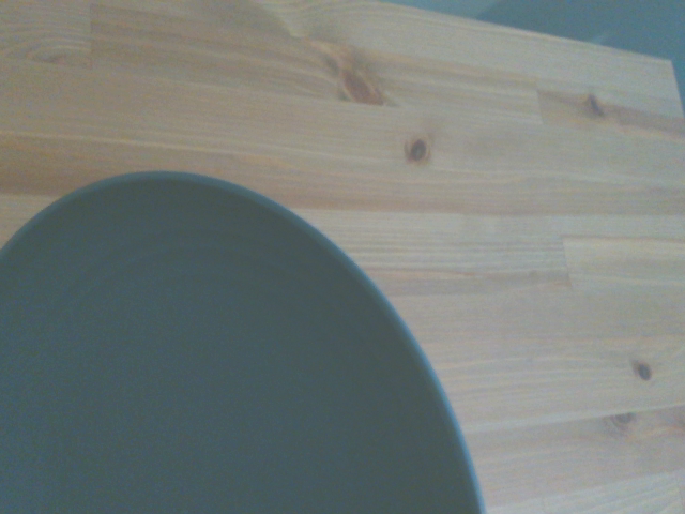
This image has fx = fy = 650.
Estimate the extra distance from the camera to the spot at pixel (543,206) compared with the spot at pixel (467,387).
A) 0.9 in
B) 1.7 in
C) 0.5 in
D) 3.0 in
D) 3.0 in
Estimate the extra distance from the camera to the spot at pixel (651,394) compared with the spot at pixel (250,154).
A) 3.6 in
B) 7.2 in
A) 3.6 in
